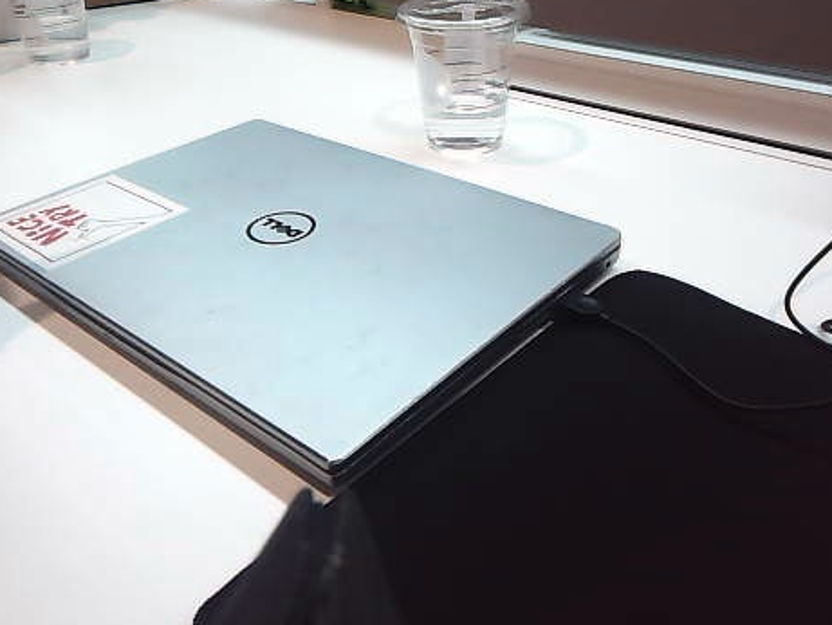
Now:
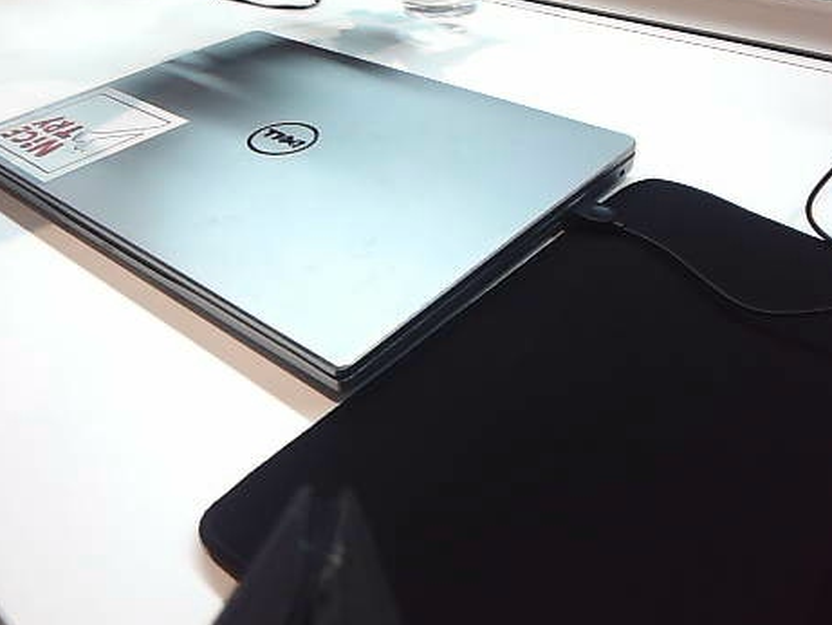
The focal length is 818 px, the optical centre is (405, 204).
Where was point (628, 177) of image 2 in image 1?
[614, 269]
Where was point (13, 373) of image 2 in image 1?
[13, 464]
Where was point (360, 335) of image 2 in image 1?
[353, 428]
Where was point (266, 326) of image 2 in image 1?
[262, 419]
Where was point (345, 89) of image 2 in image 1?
[343, 178]
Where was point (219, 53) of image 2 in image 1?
[219, 141]
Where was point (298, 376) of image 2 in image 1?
[294, 471]
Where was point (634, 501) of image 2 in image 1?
[618, 599]
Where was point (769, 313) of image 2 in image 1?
[750, 408]
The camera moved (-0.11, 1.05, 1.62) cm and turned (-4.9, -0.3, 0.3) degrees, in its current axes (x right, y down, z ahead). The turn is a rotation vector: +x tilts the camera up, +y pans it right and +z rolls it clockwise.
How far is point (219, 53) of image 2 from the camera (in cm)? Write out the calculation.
In image 1: (219, 141)
Lens distortion: small
Without the rotation = (219, 141) rotated by (4.9, 0.3, -0.3) degrees = (221, 71)
Shift in y = 71 - 53 = 18 px
Pixels from centre = 71 - 204 = -133 px
Depth = (focal length · move down - pixels from centre · move ahead) / shift = (818 · 1.05 - (-133) · 1.62) / 18 = (858.9 - (-215.46)) / 18 = 1074.36 / 18 = 59.7 cm
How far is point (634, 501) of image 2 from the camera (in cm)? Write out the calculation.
In image 1: (618, 599)
Lens distortion: small
Without the rotation = (618, 599) rotated by (4.9, 0.3, -0.3) degrees = (617, 515)
Shift in x = 617 - 634 = -17 px
Pixels from centre = 617 - 405 = 212 px
Depth = (focal length · move right - pixels from centre · move ahead) / shift = (818 · (-0.11) - 212 · 1.62) / (-17) = (-89.98 - 343.44) / (-17) = -433.42 / (-17) = 25.5 cm
